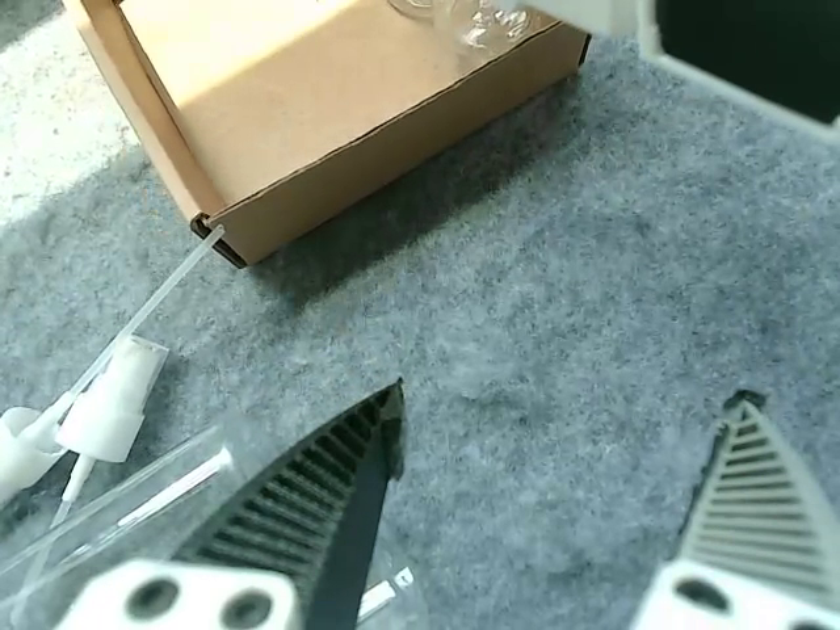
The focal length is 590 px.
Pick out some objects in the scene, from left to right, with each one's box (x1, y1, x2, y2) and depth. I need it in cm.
clear glass object: [0, 428, 429, 630]; 20.1 cm
white spray nozzle: [0, 407, 64, 507]; 19.4 cm
white spray nozzle: [56, 336, 168, 463]; 19.2 cm
cardboard box: [64, 0, 588, 266]; 23.4 cm
clear glass object: [433, 0, 538, 58]; 23.4 cm

